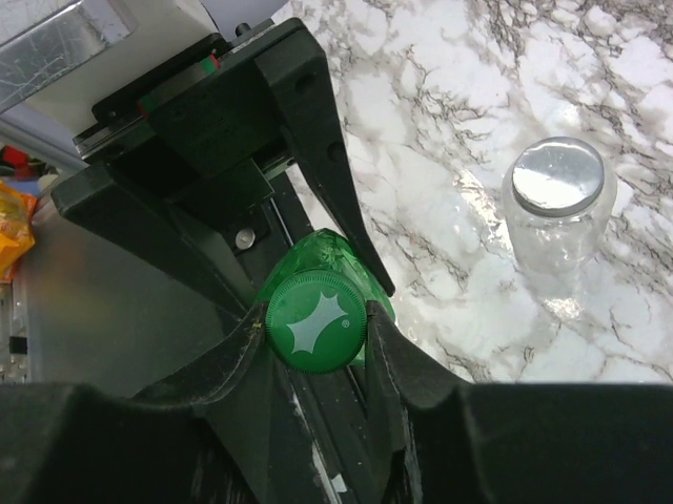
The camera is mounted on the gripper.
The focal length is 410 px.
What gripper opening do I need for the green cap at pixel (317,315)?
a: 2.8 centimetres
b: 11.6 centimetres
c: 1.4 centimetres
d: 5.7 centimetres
a
